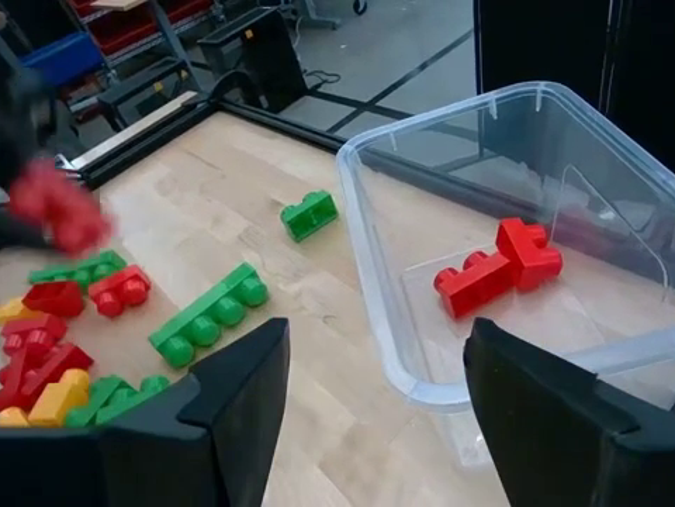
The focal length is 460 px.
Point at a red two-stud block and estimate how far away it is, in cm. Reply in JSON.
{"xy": [522, 240], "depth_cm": 39.9}
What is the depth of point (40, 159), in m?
0.33
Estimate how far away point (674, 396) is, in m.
0.29
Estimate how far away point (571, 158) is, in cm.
34.6
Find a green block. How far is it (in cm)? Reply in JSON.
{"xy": [310, 216], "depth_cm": 53.7}
